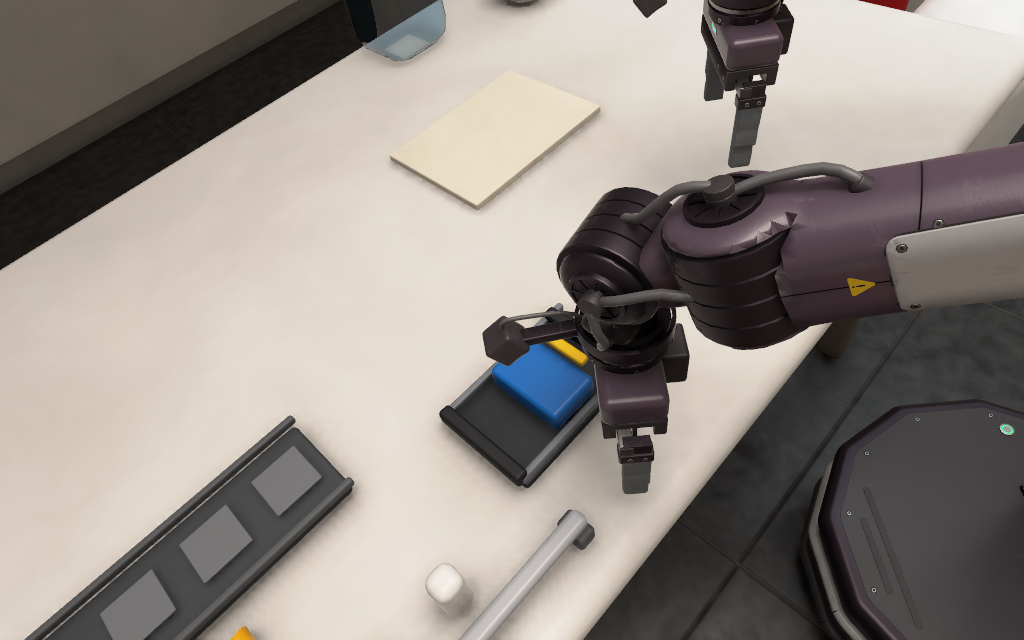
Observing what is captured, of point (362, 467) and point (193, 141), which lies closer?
point (362, 467)

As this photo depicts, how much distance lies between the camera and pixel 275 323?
2.490ft

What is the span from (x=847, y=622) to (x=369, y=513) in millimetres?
820

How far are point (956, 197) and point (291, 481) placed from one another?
0.564m

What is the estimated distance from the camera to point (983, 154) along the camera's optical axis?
25.5cm

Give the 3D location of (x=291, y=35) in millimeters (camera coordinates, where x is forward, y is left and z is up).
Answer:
(2853, 1015, 1310)

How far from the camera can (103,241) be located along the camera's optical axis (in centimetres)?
90.7

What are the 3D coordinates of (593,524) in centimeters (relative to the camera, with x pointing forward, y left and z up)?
(55.5, -7.3, -18.3)

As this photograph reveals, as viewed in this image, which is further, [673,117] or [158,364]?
[673,117]

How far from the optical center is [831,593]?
1.004 m

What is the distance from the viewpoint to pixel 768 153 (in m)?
0.814

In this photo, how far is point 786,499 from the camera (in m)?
1.276

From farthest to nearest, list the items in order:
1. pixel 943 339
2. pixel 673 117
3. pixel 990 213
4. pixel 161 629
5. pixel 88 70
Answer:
1. pixel 88 70
2. pixel 943 339
3. pixel 673 117
4. pixel 161 629
5. pixel 990 213

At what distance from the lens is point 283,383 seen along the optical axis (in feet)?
2.301

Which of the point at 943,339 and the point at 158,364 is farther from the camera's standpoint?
the point at 943,339

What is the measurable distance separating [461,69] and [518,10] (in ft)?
0.657

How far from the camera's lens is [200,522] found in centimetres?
59.3

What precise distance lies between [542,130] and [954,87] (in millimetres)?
559

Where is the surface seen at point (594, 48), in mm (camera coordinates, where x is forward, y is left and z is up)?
(1028, -137, 450)

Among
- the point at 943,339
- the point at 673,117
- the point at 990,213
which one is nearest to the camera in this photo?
the point at 990,213

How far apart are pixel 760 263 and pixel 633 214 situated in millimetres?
81

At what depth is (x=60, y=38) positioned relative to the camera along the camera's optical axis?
2.301 m

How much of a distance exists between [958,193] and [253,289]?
0.754 metres
